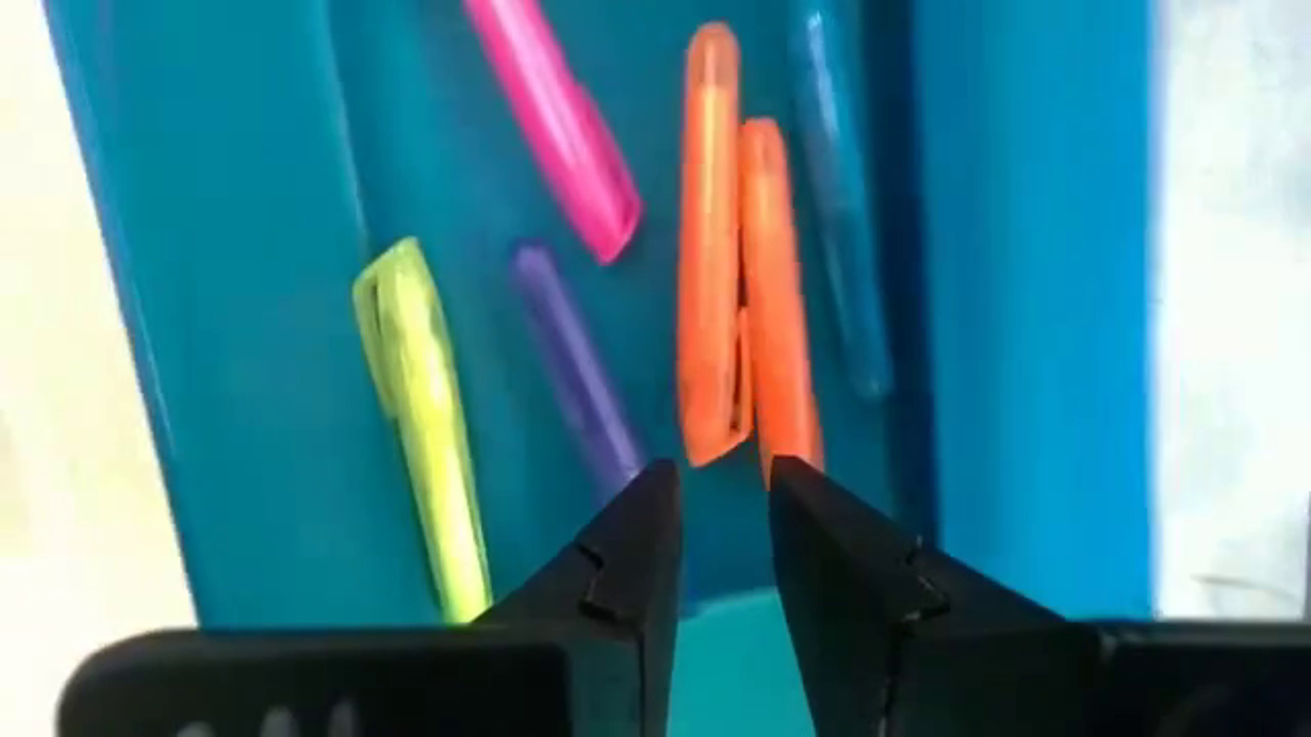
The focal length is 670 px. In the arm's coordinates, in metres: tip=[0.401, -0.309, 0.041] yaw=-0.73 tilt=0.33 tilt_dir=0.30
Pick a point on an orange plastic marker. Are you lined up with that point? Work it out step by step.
Orange plastic marker: at (711, 310)
Going straight down, the gripper lands at: (695, 450)
Error right in the picture ≈ 0.003 m
Error up in the picture ≈ 0.028 m
Picture right, in the arm's axes = (cos(yaw), sin(yaw)) = (cos(-0.73), sin(-0.73)) = (0.745, -0.667)
Picture up, in the arm's axes = (-sin(yaw), cos(yaw)) = (0.667, 0.745)
Move = error right × picture right + error up × picture up = 0.003 × (0.745, -0.667) + 0.028 × (0.667, 0.745) = (0.021, 0.019) m
Goal = tip + move = (0.401, -0.309) + (0.021, 0.019) = (0.422, -0.290) m
Distance to move = √(0.021² + 0.019²) = 0.028 m
Lined up (within 0.02 m)? 0.028 ≥ 0.02, so no
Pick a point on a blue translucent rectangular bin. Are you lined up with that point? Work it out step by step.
Blue translucent rectangular bin: at (298, 132)
Going straight down, the gripper lands at: (695, 450)
Error right in the picture ≈ -0.071 m
Error up in the picture ≈ 0.058 m
Picture right, in the arm's axes = (cos(yaw), sin(yaw)) = (cos(-0.73), sin(-0.73)) = (0.745, -0.667)
Picture up, in the arm's axes = (-sin(yaw), cos(yaw)) = (0.667, 0.745)
Move = error right × picture right + error up × picture up = -0.071 × (0.745, -0.667) + 0.058 × (0.667, 0.745) = (-0.014, 0.091) m
Goal = tip + move = (0.401, -0.309) + (-0.014, 0.091) = (0.387, -0.218) m
Distance to move = √((-0.014)² + 0.091²) = 0.092 m
Lined up (within 0.02 m)? 0.092 ≥ 0.02, so no
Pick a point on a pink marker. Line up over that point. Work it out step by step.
Pink marker: at (580, 160)
Going straight down, the gripper lands at: (695, 450)
Error right in the picture ≈ -0.022 m
Error up in the picture ≈ 0.056 m
Picture right, in the arm's axes = (cos(yaw), sin(yaw)) = (cos(-0.73), sin(-0.73)) = (0.745, -0.667)
Picture up, in the arm's axes = (-sin(yaw), cos(yaw)) = (0.667, 0.745)
Move = error right × picture right + error up × picture up = -0.022 × (0.745, -0.667) + 0.056 × (0.667, 0.745) = (0.021, 0.056) m
Goal = tip + move = (0.401, -0.309) + (0.021, 0.056) = (0.422, -0.253) m
Distance to move = √(0.021² + 0.056²) = 0.060 m
Lined up before moving (within 0.02 m)? 0.060 ≥ 0.02, so no
